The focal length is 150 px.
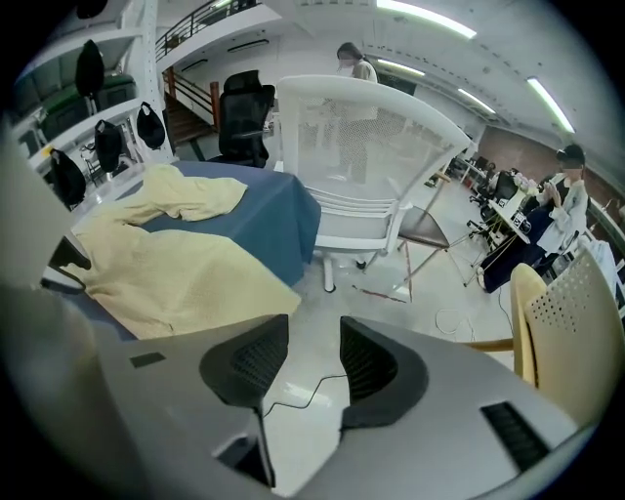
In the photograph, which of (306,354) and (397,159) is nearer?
(397,159)

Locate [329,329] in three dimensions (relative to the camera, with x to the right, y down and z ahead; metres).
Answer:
(0.081, 0.452, 0.726)

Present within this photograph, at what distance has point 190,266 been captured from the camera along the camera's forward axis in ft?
0.58

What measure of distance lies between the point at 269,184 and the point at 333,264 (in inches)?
29.02

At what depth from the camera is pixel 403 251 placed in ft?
3.79

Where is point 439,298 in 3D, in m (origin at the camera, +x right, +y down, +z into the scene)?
(0.981, 0.416, 0.915)

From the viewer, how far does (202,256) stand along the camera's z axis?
189 millimetres

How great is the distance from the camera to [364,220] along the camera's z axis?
1.750ft

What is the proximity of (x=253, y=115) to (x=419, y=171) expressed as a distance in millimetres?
1212

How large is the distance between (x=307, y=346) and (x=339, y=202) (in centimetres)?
68.5

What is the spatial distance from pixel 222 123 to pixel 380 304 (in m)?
1.84

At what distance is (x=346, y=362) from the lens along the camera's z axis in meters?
0.09

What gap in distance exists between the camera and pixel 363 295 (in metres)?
0.88

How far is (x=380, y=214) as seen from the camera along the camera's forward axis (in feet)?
1.72

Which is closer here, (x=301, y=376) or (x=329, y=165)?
(x=329, y=165)

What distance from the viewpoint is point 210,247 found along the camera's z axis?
0.653 ft

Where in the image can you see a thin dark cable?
(298, 407)
